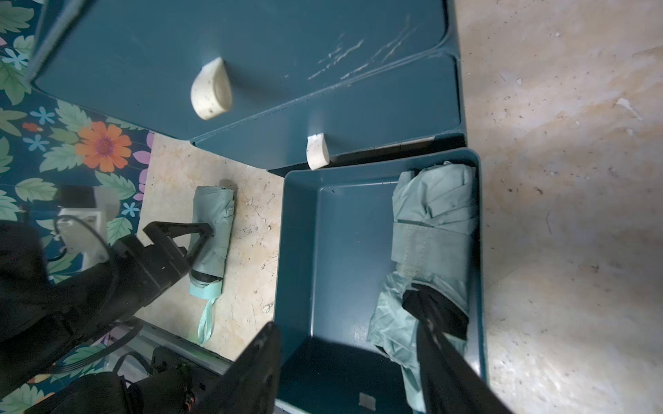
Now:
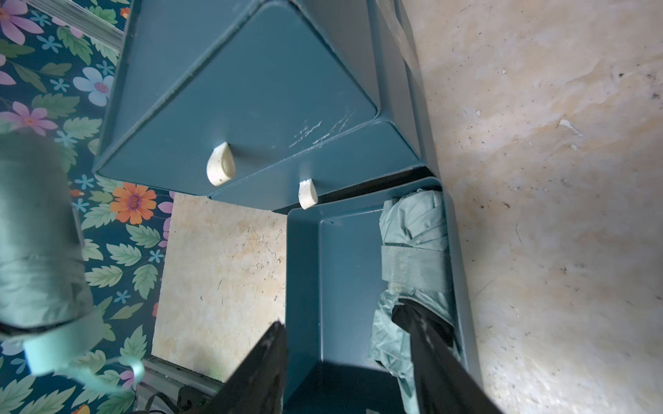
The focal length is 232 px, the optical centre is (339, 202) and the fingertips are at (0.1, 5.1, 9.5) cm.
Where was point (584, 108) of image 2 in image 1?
[649, 87]
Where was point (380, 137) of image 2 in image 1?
[431, 79]
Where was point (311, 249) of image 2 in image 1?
[308, 218]
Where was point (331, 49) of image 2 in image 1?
out of view
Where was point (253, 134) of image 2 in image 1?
[262, 50]
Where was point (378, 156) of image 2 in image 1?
[417, 112]
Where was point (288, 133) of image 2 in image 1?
[311, 55]
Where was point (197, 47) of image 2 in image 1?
out of view
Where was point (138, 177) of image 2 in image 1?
[91, 96]
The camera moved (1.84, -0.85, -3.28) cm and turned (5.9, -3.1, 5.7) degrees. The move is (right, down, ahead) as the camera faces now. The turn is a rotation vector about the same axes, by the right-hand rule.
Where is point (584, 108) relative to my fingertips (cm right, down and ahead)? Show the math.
Match in image 1: (649, 87)
Lens distortion: small
With the camera's turn undone = (649, 87) rotated by (-5.9, 3.1, -5.7) degrees = (656, 77)
Shift in x = 656 - 584 = 72 px
Pixels from centre = 656 - 339 = 317 px
Depth = (focal length * move right - pixels from centre * move ahead) / shift = (232 * 1.84 - 317 * (-3.28)) / 72 = (426.88 - (-1039.76)) / 72 = 1466.64 / 72 = 20.4 cm
Right of the camera ~ 21.5 cm
Down from the camera ~ -7.8 cm
Offset = (right, down, depth) - fingertips = (21.5, -7.8, 20.4) - (0.1, 5.1, 9.5) = (21.4, -12.9, 10.9) cm
Between the fingers? no
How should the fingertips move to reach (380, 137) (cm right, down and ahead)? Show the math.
Match in image 1: (431, 79)
Lens distortion: small
With the camera's turn undone = (431, 79) rotated by (-5.9, 3.1, -5.7) degrees = (430, 97)
Shift in x = 430 - 380 = 50 px
Pixels from centre = 430 - 339 = 91 px
Depth = (focal length * move right - pixels from centre * move ahead) / shift = (232 * 1.84 - 91 * (-3.28)) / 50 = (426.88 - (-298.48)) / 50 = 725.36 / 50 = 14.5 cm
Right of the camera ~ 2.5 cm
Down from the camera ~ -3.8 cm
Offset = (right, down, depth) - fingertips = (2.5, -3.8, 14.5) - (0.1, 5.1, 9.5) = (2.4, -8.9, 5.0) cm
Between the fingers? no
